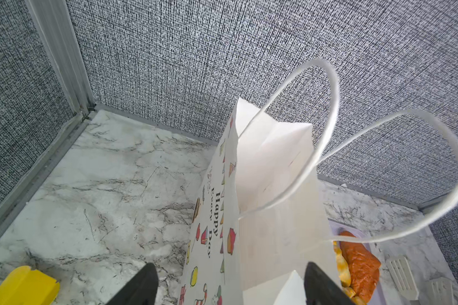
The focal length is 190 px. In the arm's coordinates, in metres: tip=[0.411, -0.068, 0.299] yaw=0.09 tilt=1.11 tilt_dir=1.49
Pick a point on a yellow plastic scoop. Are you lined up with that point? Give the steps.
Yellow plastic scoop: at (25, 294)
Spot straight below the gripper: (174, 297)
Offset right in the picture ~ -0.205 m
Offset up in the picture ~ 0.004 m
Picture right, in the arm's axes = (cos(yaw), sin(yaw)) = (cos(0.09), sin(0.09)) = (0.996, 0.090)
Picture up, in the arm's axes = (-sin(yaw), cos(yaw)) = (-0.090, 0.996)
Move = offset right * picture right + offset up * picture up = -0.205 * (0.996, 0.090) + 0.004 * (-0.090, 0.996) = (-0.205, -0.014) m
New position = tip + move = (0.411, -0.068) + (-0.205, -0.014) = (0.206, -0.082) m
Length of the move = sqrt((-0.205)**2 + (-0.014)**2) = 0.205 m
Lined up (within 0.02 m)? 0.205 >= 0.02, so no
